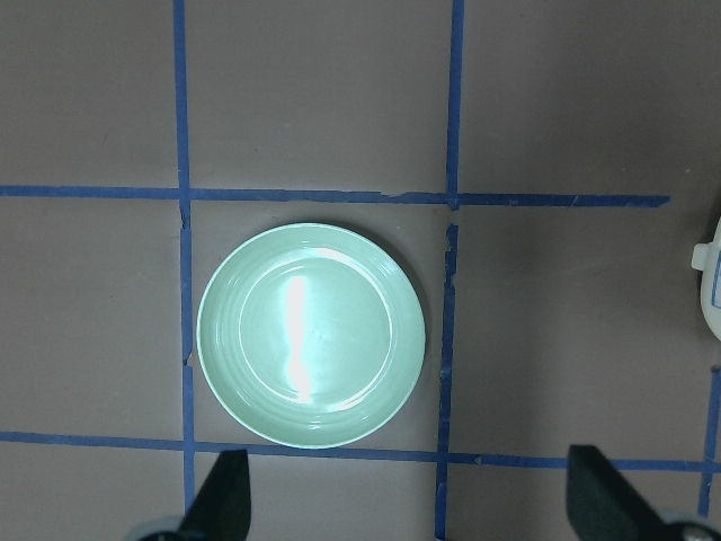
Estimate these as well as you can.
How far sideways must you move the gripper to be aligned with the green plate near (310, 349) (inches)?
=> left by 2.4 inches
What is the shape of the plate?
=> The plate is round.
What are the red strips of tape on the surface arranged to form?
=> The tape is blue; it forms a grid.
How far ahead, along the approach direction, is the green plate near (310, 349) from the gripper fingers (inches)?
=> 12.6 inches
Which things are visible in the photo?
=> A pale green plate, a grey surface marked with blue tape, part of a white object at the right edge, and dark gripper fingers at the bottom are visible.
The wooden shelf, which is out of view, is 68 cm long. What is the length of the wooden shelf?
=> The wooden shelf is 68 cm long.
